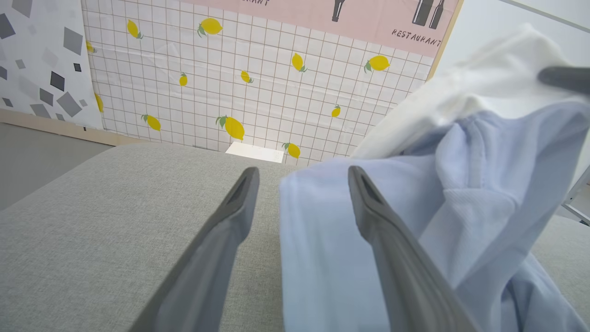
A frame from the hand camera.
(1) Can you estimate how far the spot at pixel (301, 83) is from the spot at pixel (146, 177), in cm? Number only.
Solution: 64.0
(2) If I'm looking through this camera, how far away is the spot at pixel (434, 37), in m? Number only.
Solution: 0.744
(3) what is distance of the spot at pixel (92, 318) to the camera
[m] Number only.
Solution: 0.163
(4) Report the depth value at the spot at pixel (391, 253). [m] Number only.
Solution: 0.066
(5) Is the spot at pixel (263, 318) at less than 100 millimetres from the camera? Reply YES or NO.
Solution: NO.
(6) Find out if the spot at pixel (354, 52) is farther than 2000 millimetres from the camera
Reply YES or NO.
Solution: NO.
